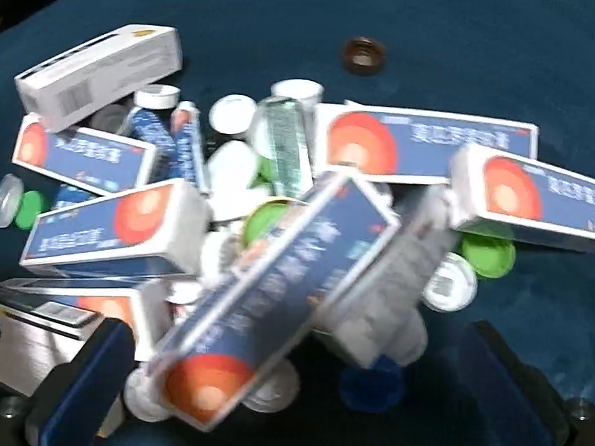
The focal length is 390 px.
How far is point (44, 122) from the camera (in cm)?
20.2
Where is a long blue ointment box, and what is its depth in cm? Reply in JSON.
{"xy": [217, 357], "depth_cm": 15.3}
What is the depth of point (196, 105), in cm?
26.5
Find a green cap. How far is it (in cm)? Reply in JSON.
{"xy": [487, 254], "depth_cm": 19.2}
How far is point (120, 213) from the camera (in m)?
0.17
